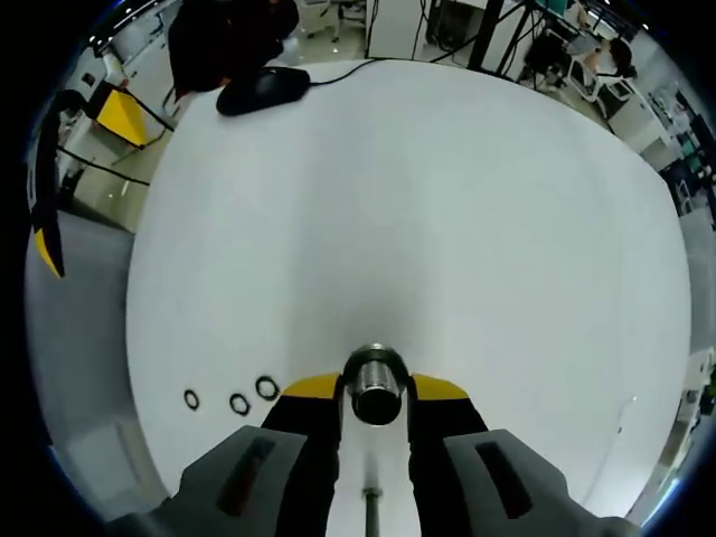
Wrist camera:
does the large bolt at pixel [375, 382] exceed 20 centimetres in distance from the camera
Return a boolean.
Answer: false
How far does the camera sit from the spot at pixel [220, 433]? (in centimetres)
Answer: around 13.0 centimetres
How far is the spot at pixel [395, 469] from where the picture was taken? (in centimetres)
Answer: around 12.6 centimetres
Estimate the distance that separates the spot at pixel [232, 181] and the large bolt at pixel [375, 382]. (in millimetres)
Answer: around 190 millimetres
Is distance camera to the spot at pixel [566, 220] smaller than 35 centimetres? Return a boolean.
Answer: true
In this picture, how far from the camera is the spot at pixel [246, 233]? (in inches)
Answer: around 6.3 inches
